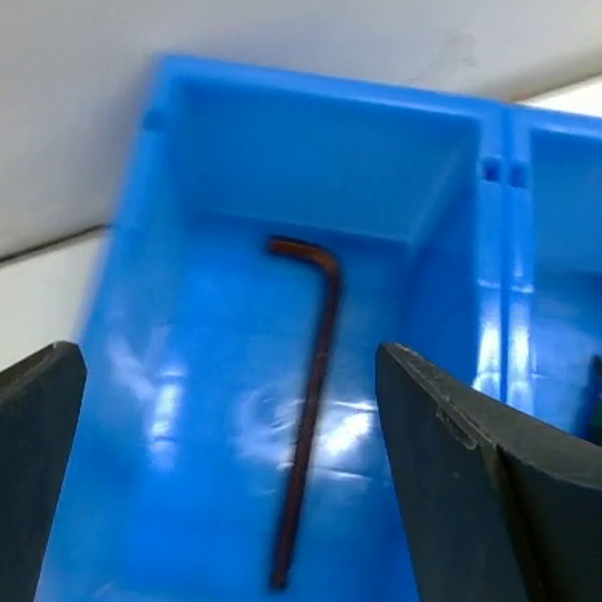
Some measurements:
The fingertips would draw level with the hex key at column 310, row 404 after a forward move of 2.8 inches.
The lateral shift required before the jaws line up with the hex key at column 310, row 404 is 1.5 inches to the right.
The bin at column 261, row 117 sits 6.2 inches from the gripper's fingertips.
